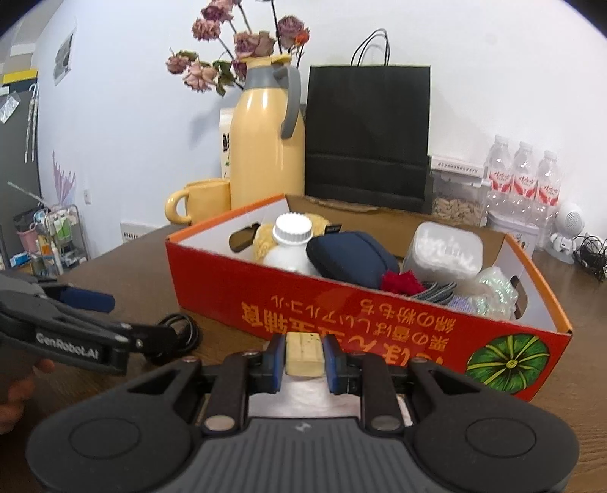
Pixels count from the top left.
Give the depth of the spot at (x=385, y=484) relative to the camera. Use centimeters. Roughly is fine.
approximately 4 centimeters
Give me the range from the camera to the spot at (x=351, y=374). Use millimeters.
approximately 90 millimeters
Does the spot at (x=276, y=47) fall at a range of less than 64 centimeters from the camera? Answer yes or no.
yes
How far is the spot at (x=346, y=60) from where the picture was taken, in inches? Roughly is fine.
approximately 21 inches
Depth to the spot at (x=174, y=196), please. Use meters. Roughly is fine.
approximately 0.46 meters
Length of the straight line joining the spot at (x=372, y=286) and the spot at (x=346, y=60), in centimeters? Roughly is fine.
approximately 60 centimeters
